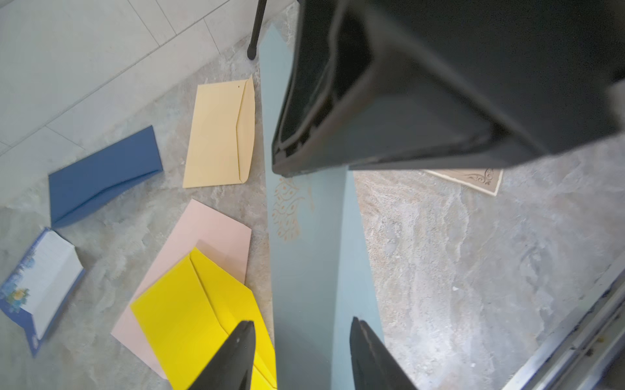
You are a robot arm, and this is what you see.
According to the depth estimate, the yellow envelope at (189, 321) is 0.309 m from the camera.
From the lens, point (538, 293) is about 0.280 m away.
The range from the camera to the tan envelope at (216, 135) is 0.403 m.
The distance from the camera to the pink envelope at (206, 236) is 0.347 m.
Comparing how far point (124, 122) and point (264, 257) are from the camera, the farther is point (124, 122).
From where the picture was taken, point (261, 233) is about 0.340 m away.
